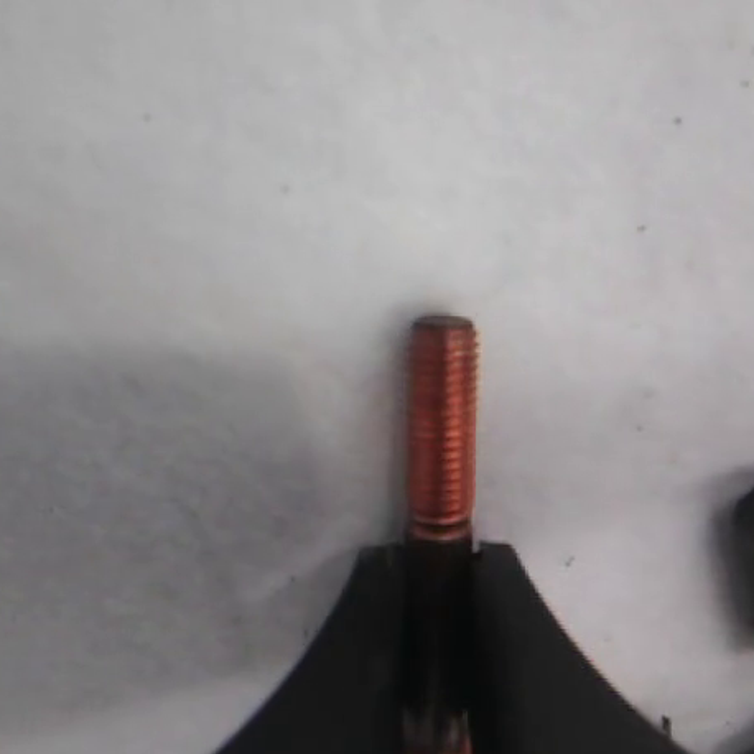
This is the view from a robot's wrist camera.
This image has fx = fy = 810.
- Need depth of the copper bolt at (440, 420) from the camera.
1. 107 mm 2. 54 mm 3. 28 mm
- 1
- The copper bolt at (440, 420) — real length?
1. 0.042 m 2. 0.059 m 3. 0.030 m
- 3
